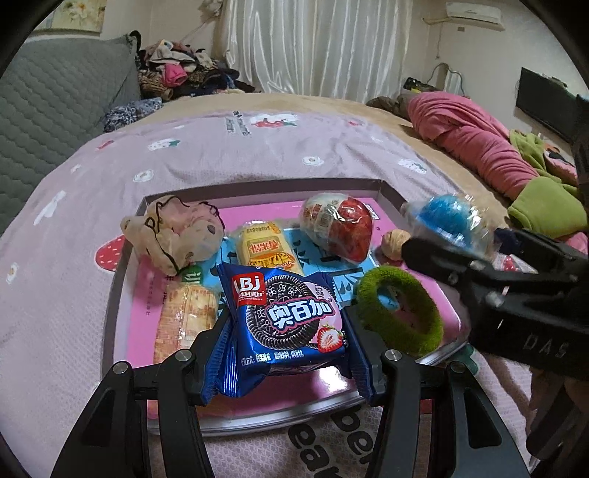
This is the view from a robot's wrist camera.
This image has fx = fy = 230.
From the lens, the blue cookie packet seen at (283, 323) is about 0.09 m away.
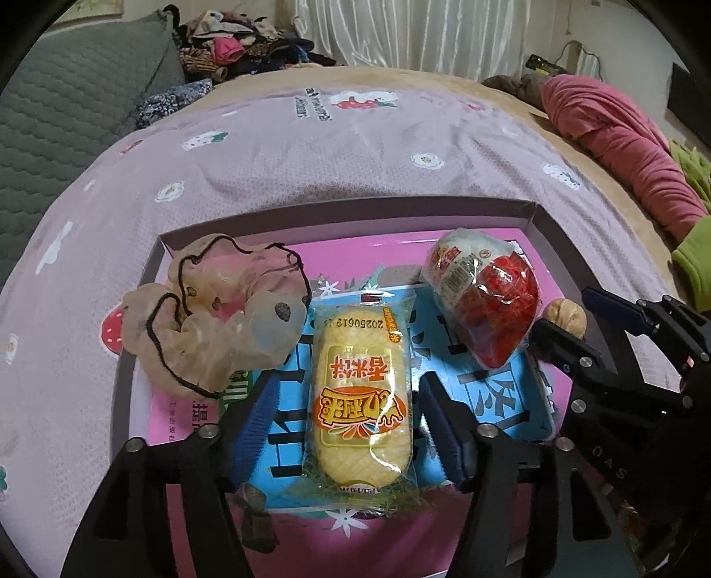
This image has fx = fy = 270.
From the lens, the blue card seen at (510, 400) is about 0.13 m away.
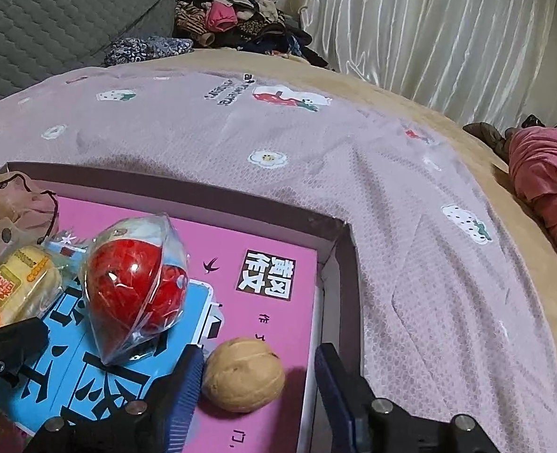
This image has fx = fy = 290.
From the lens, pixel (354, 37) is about 1.79 m away.
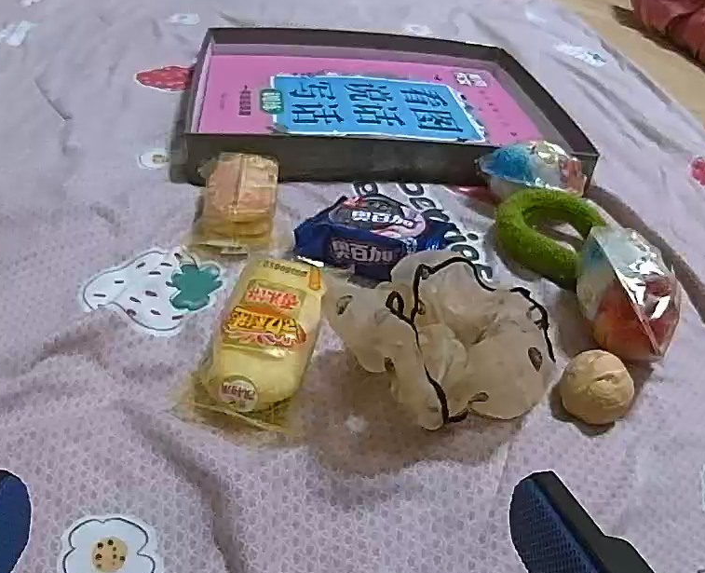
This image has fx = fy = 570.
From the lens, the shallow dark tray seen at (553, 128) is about 0.47 m away.
